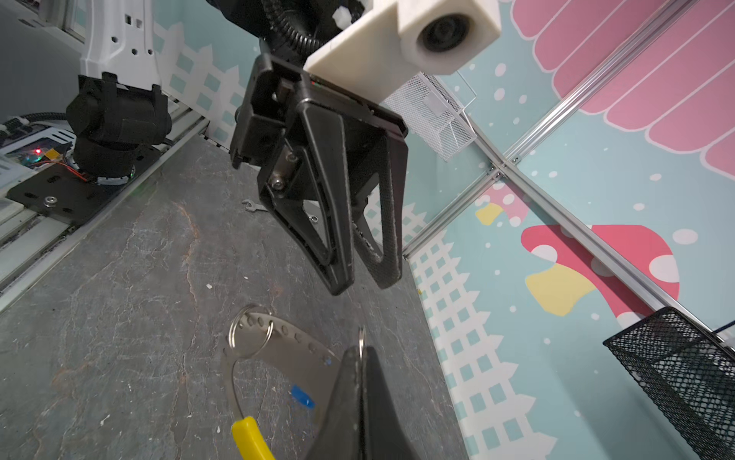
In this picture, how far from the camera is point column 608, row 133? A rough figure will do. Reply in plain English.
Point column 608, row 133 is at a depth of 611 mm.
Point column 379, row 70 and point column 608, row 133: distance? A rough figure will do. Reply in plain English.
The distance separating point column 379, row 70 and point column 608, row 133 is roughly 758 mm.
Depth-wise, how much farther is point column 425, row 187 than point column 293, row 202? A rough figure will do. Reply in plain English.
The additional distance from the camera to point column 425, row 187, beyond point column 293, row 202, is 678 mm.
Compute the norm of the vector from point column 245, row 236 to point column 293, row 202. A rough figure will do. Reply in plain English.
Point column 293, row 202 lies at a distance from point column 245, row 236 of about 387 mm.
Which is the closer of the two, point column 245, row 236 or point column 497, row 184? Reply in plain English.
Of point column 245, row 236 and point column 497, row 184, nearest the camera position is point column 245, row 236.
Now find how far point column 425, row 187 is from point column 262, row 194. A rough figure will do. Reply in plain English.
A straight line from point column 262, row 194 to point column 425, row 187 would be 729 mm long.
